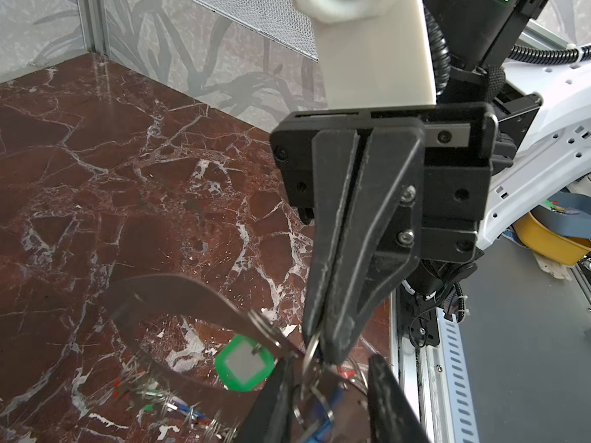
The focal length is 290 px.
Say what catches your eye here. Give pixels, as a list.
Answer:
- green key [244,364]
- blue key [321,433]
- keyring [171,291]

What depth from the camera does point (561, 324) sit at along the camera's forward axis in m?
0.542

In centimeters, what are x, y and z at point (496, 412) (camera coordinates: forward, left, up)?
(39.2, -29.1, -25.7)

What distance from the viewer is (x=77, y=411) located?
295mm

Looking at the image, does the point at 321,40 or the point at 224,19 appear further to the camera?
the point at 224,19

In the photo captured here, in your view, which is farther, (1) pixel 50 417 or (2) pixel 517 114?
(1) pixel 50 417

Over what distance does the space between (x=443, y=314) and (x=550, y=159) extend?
28.1 cm

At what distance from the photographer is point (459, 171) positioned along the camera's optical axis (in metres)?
0.123

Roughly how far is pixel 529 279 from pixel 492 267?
106mm

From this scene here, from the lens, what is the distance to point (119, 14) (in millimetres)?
654

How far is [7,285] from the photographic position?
344mm

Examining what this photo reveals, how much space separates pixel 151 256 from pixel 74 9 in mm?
566

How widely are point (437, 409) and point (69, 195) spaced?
564 millimetres

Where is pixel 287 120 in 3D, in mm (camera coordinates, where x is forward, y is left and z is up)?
(148, 3, 49)

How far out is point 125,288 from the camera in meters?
0.360

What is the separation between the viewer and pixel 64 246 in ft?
1.263

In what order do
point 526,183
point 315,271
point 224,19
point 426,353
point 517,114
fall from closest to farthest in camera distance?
point 315,271
point 517,114
point 526,183
point 426,353
point 224,19

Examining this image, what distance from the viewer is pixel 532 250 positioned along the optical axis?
0.676m
